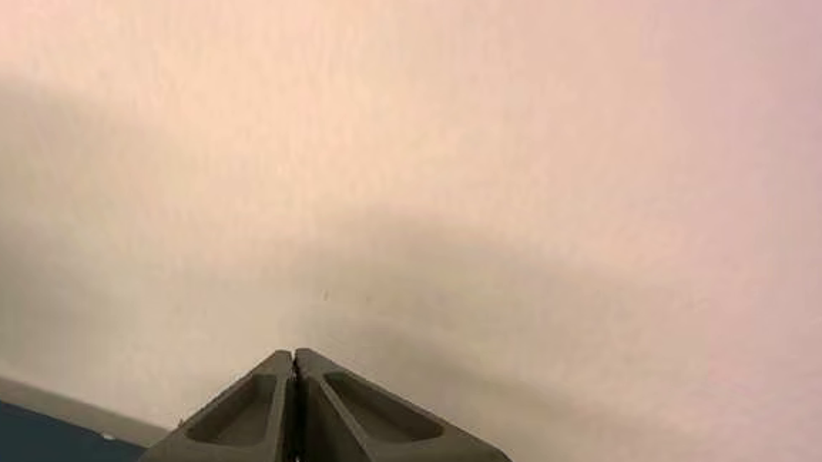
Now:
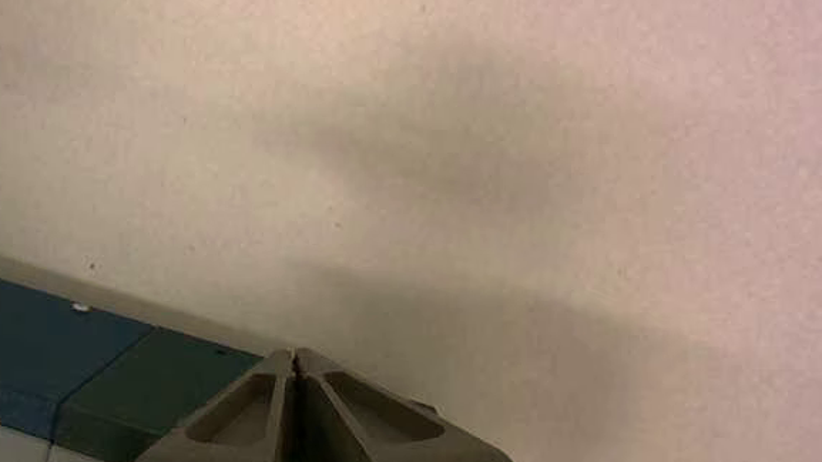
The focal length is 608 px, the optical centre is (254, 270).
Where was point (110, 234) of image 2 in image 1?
out of view
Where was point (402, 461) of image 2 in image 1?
on the gripper
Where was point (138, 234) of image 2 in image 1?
out of view
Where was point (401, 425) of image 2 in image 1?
on the gripper
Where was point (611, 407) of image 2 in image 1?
out of view
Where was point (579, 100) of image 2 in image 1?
out of view
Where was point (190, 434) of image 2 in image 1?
on the gripper
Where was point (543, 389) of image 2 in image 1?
out of view
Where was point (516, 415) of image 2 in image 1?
out of view
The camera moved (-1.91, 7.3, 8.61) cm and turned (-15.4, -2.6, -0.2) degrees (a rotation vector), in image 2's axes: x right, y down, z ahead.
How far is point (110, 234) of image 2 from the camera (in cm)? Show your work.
Match in image 1: out of view, so can't triangulate
Depth: about 21.5 cm
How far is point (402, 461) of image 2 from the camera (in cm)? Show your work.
Match in image 1: it moves with the camera, so can't triangulate
Depth: about 8.2 cm
